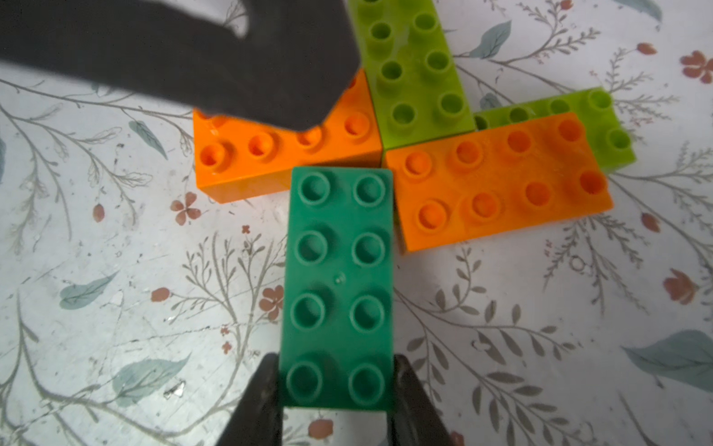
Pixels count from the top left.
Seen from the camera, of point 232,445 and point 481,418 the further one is point 481,418.
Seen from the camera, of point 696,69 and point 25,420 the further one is point 696,69.
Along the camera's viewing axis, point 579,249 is 134mm out.
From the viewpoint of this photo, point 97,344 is 124mm away.
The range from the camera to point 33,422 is 118mm.
